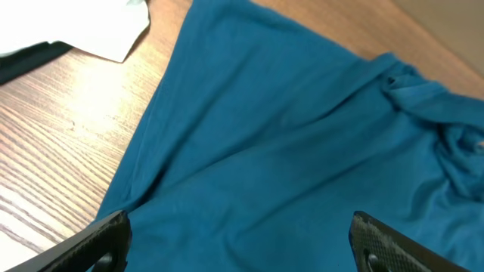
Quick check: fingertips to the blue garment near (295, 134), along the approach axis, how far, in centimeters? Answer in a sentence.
Only counting the approach direction, the blue garment near (295, 134) is forward of the fingertip plane by 24.1 centimeters.
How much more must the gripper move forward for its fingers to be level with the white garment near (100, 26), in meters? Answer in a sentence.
Measured along the approach axis, the fingertips are short of the white garment near (100, 26) by 0.258 meters.
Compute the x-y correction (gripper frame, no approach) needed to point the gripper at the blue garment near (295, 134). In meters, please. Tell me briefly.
Shift 0.075 meters right and 0.078 meters down.
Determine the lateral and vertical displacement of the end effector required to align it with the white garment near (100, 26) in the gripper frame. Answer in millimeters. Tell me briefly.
Go 175 millimeters left and 63 millimeters up.
